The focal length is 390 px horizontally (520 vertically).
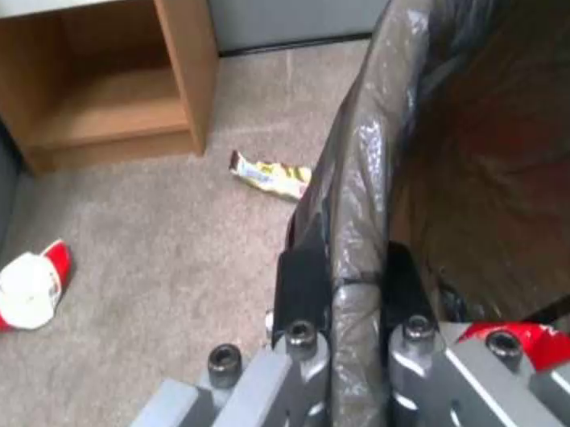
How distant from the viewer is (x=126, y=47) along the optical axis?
114.4 cm

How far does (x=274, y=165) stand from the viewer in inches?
34.01

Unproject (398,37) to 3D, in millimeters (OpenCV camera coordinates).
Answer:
(36, -42, 125)

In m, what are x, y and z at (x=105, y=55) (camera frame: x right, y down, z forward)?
(-0.504, -0.332, 1.133)

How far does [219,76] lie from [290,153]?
1.088 ft

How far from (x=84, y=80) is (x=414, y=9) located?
1.129 m

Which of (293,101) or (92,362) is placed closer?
(92,362)

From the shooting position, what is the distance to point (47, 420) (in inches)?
25.30

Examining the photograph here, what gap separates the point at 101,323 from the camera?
741 mm

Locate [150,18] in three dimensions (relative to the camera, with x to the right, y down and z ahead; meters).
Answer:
(-0.368, -0.400, 1.102)

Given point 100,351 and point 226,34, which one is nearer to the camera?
point 100,351

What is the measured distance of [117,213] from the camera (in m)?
0.889

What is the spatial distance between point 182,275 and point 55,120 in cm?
50.1

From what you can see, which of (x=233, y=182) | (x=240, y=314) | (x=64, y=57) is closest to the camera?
(x=240, y=314)

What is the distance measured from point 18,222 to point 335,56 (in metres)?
0.826

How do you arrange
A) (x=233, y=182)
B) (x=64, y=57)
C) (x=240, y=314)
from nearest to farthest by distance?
(x=240, y=314), (x=233, y=182), (x=64, y=57)

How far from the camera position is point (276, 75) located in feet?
3.548

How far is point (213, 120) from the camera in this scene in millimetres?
1012

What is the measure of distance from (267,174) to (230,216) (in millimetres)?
106

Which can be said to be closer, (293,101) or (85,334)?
(85,334)

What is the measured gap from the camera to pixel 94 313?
75.5cm

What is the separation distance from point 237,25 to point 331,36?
270 millimetres

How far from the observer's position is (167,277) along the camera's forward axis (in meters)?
0.777
